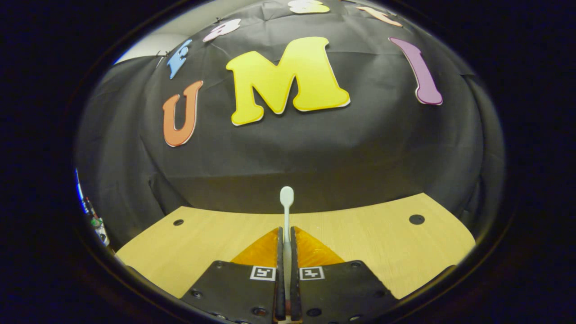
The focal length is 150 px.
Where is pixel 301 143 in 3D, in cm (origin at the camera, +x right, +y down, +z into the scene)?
(3.0, -6.2, 35.4)

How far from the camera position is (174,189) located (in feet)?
1.700

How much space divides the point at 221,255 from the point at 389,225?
43.4 centimetres

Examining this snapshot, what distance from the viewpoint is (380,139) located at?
1.005ft

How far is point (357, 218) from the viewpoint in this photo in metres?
0.353

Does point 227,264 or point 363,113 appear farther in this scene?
point 363,113

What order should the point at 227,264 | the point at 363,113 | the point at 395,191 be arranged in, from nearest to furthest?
the point at 227,264, the point at 363,113, the point at 395,191

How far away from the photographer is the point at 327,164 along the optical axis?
360mm

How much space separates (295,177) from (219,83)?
16.84 inches

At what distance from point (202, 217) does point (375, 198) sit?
61.6 centimetres

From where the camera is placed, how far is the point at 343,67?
26.9 centimetres

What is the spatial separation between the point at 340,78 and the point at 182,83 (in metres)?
0.631

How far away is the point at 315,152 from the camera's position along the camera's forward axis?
1.161ft

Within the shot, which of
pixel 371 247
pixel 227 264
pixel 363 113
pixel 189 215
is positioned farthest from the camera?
pixel 189 215

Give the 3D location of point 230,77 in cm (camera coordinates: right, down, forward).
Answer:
(-18.7, -32.1, 35.2)

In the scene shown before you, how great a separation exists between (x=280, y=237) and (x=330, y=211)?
344mm

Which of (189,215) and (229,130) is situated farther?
(189,215)

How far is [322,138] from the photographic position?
0.339 metres

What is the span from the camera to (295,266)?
0.072 meters

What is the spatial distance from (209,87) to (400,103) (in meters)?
0.596

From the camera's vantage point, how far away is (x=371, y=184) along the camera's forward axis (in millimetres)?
361

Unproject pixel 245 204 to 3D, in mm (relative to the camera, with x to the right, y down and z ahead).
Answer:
(-149, 152, 463)

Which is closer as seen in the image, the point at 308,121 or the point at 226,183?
the point at 308,121
